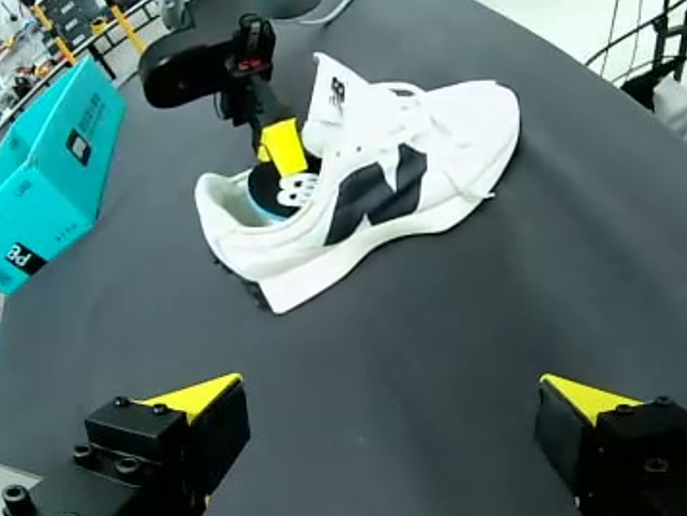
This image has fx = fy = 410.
Tell me the distance from the camera to the surface at <634, 52>. [millimetres] Leave out the unit.
Answer:
1318
Let me know the depth of the surface at <437, 83>. [millimetres] Leave out the unit.
Answer:
432
what is distance between the surface at <391, 507> and the surface at <489, 137>
[millimetres] Leave out the unit.
Answer:
288
Who is nearer to the camera, the surface at <372, 208> or the surface at <445, 16>?
Answer:
surface at <372, 208>
What distance is the surface at <391, 507> from the camera at, in millimetres? Leave out the unit.
Answer:
231
Is the camera more than 200 millimetres away from the surface at <489, 137>? (yes/no)
Answer:
Yes.
